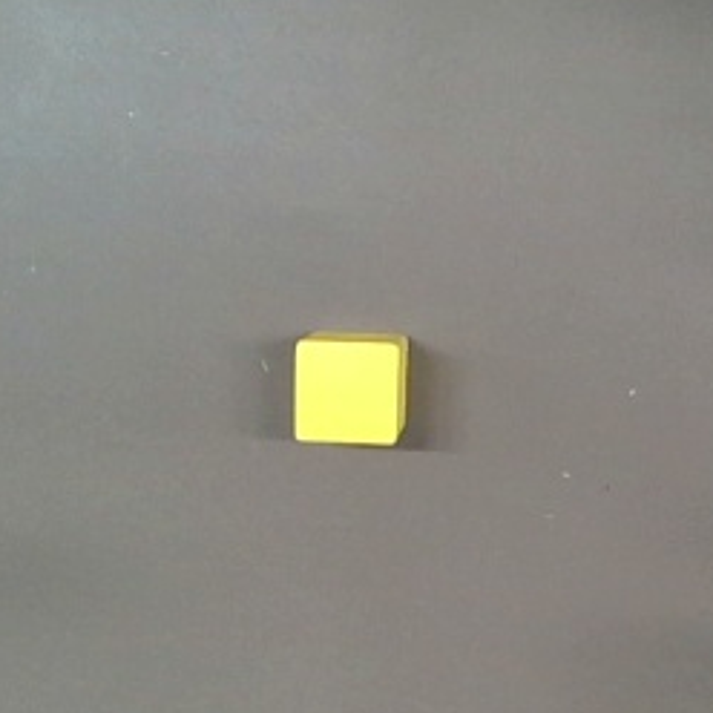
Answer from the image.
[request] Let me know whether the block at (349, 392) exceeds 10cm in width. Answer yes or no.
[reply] no
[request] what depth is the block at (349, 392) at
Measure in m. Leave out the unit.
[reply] 0.53
